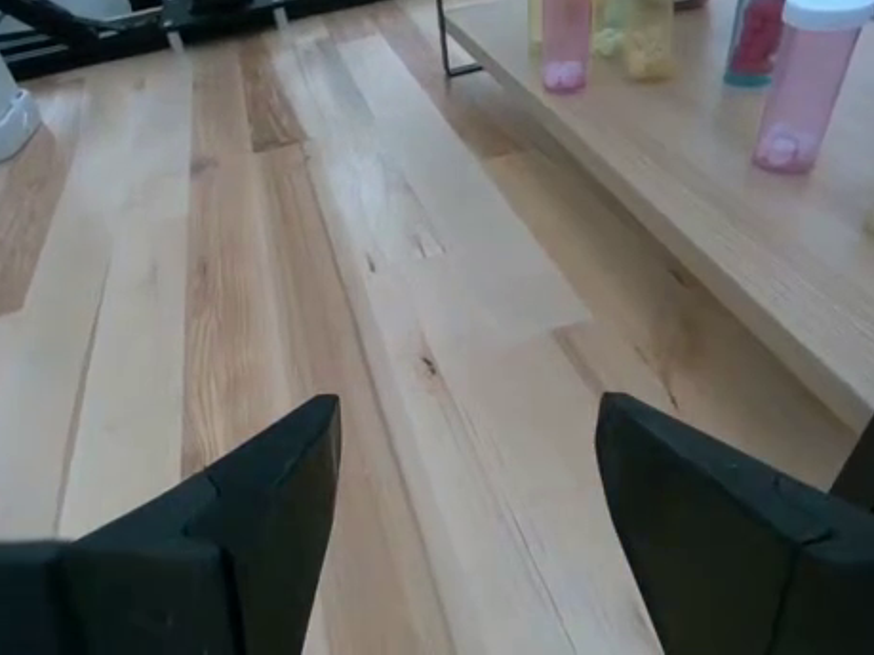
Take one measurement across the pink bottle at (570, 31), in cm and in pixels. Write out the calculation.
Physical span: about 2.3 cm
Edges: (543, 31), (591, 31)
Span in the image = 591 - 543 = 48 px
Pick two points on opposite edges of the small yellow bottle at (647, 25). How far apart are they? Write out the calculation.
Physical span: about 2.2 cm
Edges: (626, 26), (672, 25)
Span in the image = sqrt((672 - 626)^2 + (26 - 25)^2) = 46 px
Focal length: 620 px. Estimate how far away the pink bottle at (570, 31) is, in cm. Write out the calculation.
Distance from the camera = focal length * physical span / span in the image = 620 * 2.3 / 48 = 29.7 cm
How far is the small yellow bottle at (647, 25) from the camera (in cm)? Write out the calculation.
Distance from the camera = focal length * physical span / span in the image = 620 * 2.2 / 46 = 29.7 cm
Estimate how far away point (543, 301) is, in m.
0.274
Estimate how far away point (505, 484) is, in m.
0.209
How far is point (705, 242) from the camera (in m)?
0.219
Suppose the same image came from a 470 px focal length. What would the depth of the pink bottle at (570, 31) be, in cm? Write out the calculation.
Distance from the camera = focal length * physical span / span in the image = 470 * 2.3 / 48 = 22.5 cm
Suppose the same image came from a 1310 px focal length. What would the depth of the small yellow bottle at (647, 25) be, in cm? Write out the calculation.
Distance from the camera = focal length * physical span / span in the image = 1310 * 2.2 / 46 = 62.7 cm
